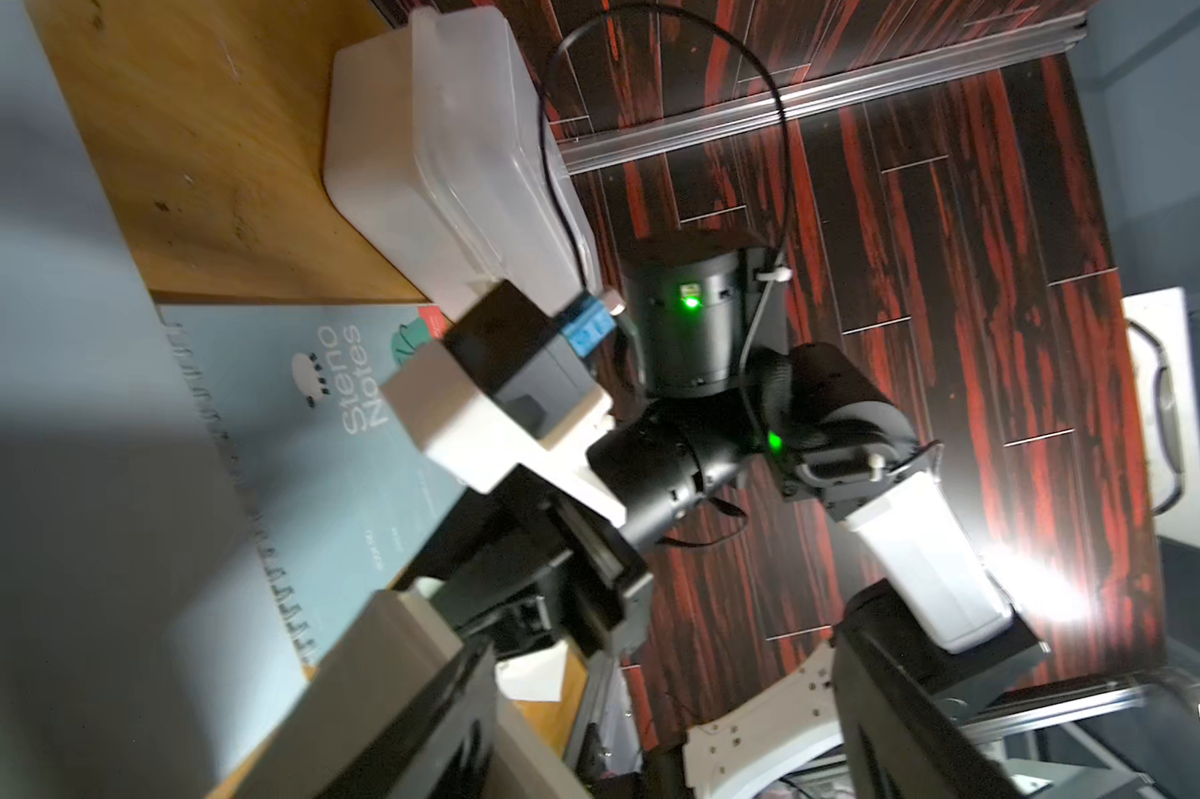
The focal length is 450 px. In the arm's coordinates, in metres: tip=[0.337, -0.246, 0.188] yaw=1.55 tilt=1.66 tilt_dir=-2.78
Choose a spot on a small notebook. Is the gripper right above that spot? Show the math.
Small notebook: pixel (345, 499)
Spot straight below the gripper: left of the picture
Gap right in the picture: about -0.030 m (measured in the arm's xy plane; from this camera angle, the point appears right of the landing spot)
Gap up in the picture: about 0.152 m
Picture right, in the arm's axes = (cos(yaw), sin(yaw)) = (cos(1.55), sin(1.55)) = (0.021, 1.000)
Picture up, in the arm's axes = (-sin(yaw), cos(yaw)) = (-1.000, 0.021)
Move = gap right * picture right + gap up * picture up = -0.030 * (0.021, 1.000) + 0.152 * (-1.000, 0.021) = (-0.153, -0.027) m
Goal = tip + move = (0.337, -0.246) + (-0.153, -0.027) = (0.184, -0.273) m
Distance to move = sqrt((-0.153)^2 + (-0.027)^2) = 0.155 m
Lined up (within 0.02 m)? 0.155 >= 0.02, so no
